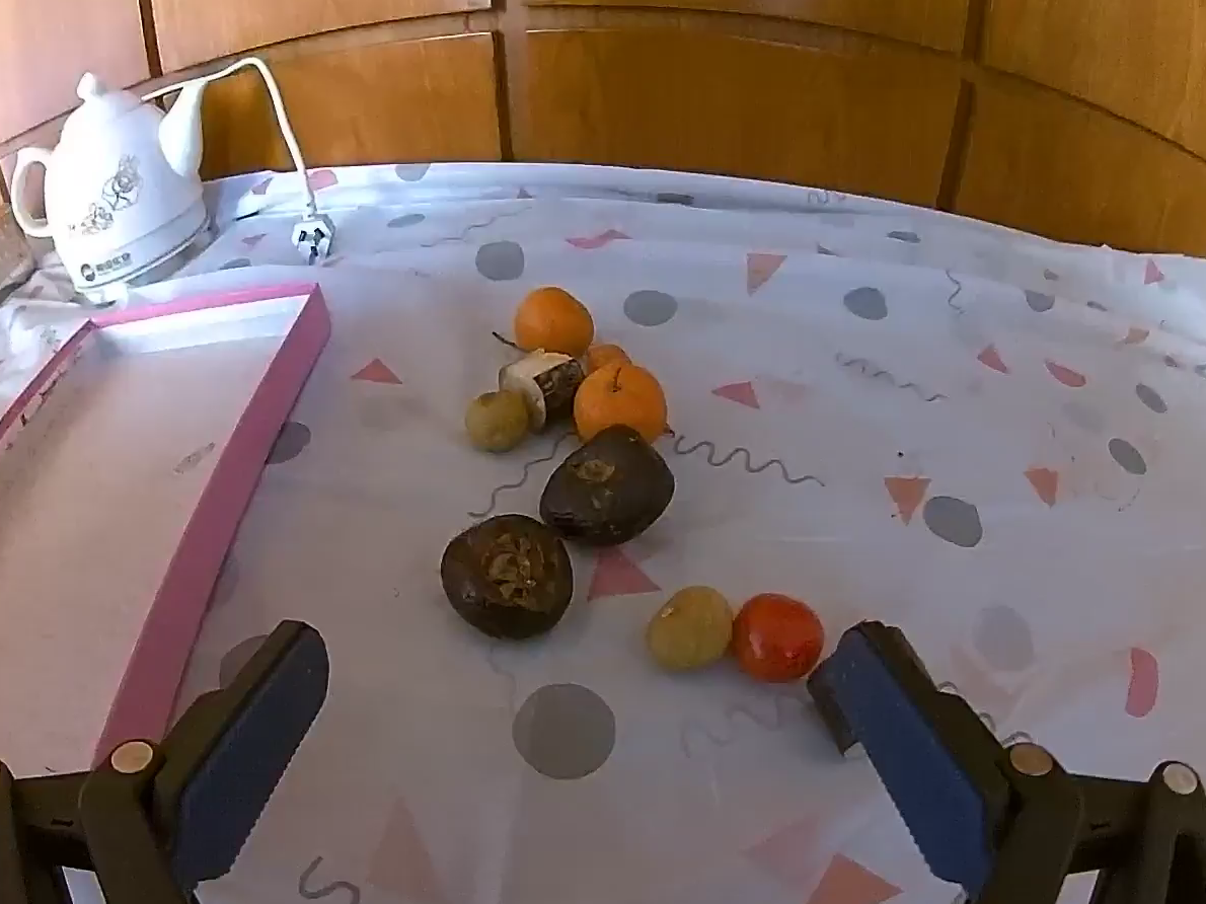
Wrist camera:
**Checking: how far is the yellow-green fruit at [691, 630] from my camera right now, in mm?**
179 mm

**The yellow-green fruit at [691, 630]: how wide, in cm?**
2.8 cm

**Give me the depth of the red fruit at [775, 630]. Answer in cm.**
17.6 cm

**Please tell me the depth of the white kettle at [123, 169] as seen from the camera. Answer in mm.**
361 mm

